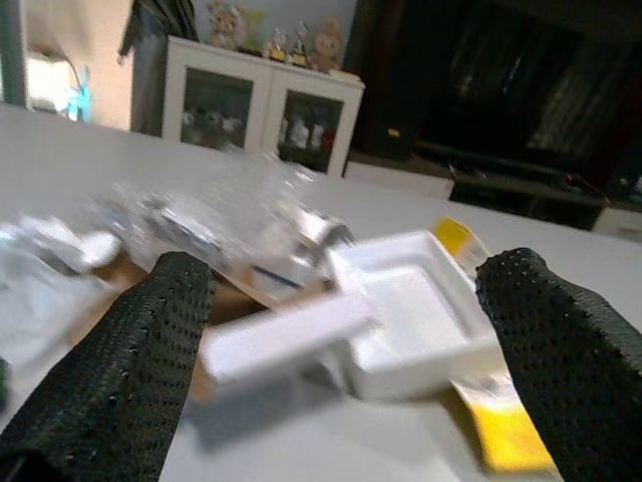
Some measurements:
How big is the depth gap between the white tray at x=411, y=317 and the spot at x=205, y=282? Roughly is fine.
7 in
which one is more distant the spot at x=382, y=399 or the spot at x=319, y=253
the spot at x=319, y=253
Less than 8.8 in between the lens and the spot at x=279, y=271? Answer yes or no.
no
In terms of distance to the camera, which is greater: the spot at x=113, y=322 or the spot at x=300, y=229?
the spot at x=300, y=229
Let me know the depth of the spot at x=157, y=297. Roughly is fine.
3 in
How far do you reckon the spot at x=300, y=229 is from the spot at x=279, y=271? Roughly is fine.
2 in
